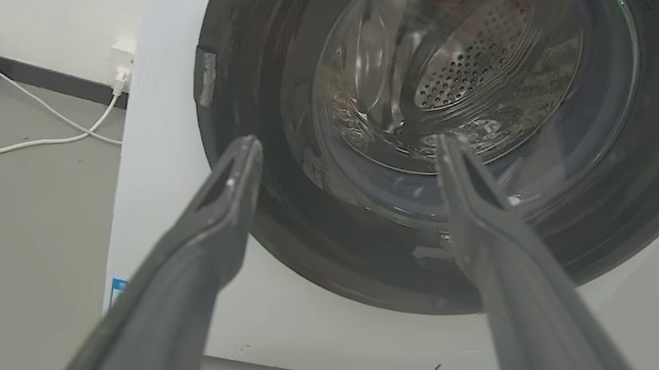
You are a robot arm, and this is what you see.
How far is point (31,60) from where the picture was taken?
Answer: ~105.2 centimeters
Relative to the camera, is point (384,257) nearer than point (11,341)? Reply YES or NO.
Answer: YES
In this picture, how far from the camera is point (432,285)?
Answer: ~50.7 centimeters
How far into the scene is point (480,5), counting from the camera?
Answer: ~38.8 centimeters
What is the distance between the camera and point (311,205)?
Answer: ~46.0 centimeters
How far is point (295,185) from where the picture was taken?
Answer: ~44.6 centimeters
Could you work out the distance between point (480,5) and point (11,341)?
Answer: ~70.1 centimeters
